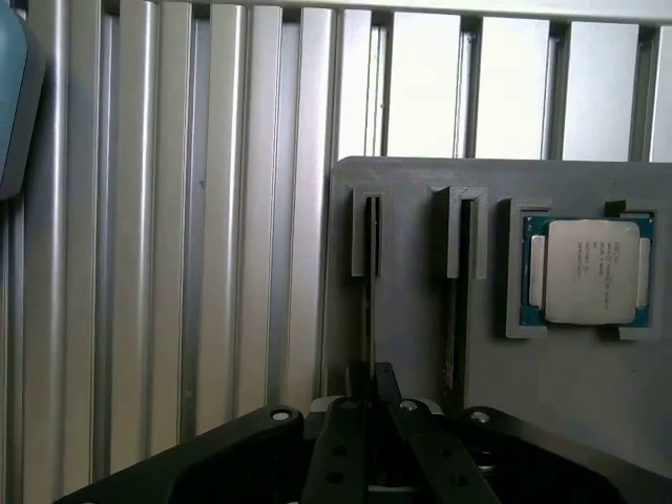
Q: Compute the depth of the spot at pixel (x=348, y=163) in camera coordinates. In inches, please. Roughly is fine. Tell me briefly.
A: Roughly 7 in.
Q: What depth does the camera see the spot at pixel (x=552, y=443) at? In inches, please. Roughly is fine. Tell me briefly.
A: 3 in or so.
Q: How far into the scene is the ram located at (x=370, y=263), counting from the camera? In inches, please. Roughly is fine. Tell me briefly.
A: Close to 6 in.
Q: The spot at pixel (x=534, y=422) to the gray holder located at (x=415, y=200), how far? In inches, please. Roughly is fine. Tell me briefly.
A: My estimate is 4 in.
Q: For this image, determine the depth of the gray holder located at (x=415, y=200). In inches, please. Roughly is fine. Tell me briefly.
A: 7 in, roughly.
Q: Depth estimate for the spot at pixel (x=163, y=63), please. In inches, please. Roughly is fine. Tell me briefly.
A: 7 in.
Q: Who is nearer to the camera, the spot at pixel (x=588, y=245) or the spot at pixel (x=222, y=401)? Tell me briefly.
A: The spot at pixel (x=588, y=245), by the look of it.
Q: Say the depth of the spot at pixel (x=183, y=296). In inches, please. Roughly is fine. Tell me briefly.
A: 7 in from the camera.
